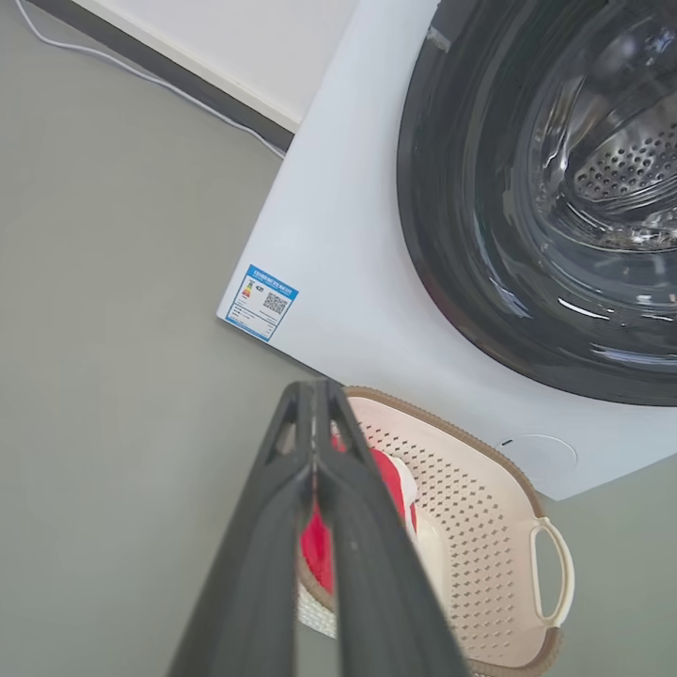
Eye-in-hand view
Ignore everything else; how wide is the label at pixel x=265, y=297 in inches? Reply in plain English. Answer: About 2.7 in, judging by the image.
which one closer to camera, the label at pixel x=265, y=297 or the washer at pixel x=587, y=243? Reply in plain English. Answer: The washer, by the look of it.
